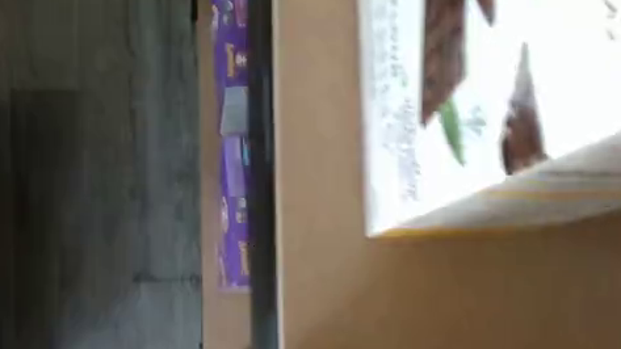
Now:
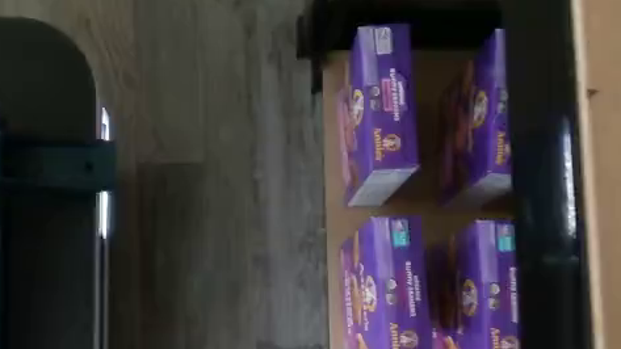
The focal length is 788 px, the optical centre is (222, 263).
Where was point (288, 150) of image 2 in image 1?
[166, 78]
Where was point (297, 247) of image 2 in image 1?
[175, 177]
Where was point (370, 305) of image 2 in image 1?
[225, 225]
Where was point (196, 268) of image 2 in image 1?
[71, 198]
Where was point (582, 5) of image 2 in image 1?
out of view
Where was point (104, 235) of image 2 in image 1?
out of view
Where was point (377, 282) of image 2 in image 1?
[228, 201]
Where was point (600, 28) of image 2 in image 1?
out of view
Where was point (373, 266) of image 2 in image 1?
[225, 186]
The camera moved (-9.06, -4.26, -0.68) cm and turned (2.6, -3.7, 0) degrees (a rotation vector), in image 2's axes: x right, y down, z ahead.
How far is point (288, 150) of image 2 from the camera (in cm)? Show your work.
Same point in image 1: (166, 78)
Lens distortion: small
With the camera's turn undone = (166, 78) rotated by (-2.6, 3.7, 0) degrees = (217, 116)
Shift in x = 217 - 288 = -71 px
Pixels from centre = 217 - 222 = -5 px
Depth = (focal length * move right - pixels from centre * move ahead) / shift = (788 * (-9.06) - (-5) * (-0.68)) / (-71) = (-7139.28 - 3.4) / (-71) = -7142.68 / (-71) = 100.6 cm
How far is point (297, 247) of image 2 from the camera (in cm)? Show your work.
Same point in image 1: (175, 177)
Lens distortion: small
With the camera's turn undone = (175, 177) rotated by (-2.6, 3.7, 0) degrees = (226, 213)
Shift in x = 226 - 297 = -71 px
Pixels from centre = 226 - 222 = 4 px
Depth = (focal length * move right - pixels from centre * move ahead) / shift = (788 * (-9.06) - 4 * (-0.68)) / (-71) = (-7139.28 - (-2.72)) / (-71) = -7136.56 / (-71) = 100.5 cm
